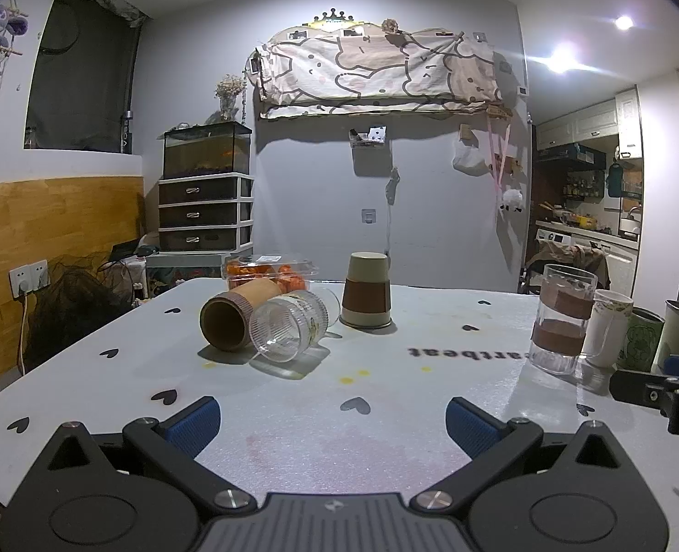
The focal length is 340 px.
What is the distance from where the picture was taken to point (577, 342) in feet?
1.13

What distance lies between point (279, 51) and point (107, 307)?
116.0cm

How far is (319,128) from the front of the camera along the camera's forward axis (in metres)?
1.26

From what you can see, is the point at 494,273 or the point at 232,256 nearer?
the point at 232,256

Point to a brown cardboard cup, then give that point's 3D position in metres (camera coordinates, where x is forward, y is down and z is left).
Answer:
[233,320], at (0.413, 0.054, 0.133)

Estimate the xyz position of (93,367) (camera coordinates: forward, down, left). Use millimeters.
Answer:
(330, 103, 304)

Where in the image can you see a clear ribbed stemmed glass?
(290, 329)

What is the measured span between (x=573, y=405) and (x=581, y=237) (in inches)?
104.93

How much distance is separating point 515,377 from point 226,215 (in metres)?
1.05

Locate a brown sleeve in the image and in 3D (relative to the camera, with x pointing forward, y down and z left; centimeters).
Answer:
(366,290), at (49.8, 2.2, -3.9)

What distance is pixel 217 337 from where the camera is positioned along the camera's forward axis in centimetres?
40.6

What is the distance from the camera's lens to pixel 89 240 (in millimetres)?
1022

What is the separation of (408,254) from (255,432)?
116.0 cm

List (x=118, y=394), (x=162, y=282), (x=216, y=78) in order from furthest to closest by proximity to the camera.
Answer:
(x=216, y=78) > (x=162, y=282) > (x=118, y=394)

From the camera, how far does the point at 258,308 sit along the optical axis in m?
0.38

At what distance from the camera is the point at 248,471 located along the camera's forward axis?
208 mm

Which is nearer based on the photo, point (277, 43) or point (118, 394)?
point (118, 394)

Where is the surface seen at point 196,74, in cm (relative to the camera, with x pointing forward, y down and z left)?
(124.0, -92.7, 61.9)

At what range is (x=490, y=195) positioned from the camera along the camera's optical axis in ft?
4.11

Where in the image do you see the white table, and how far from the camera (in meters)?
(380, 444), 0.247 meters

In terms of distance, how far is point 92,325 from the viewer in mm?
762
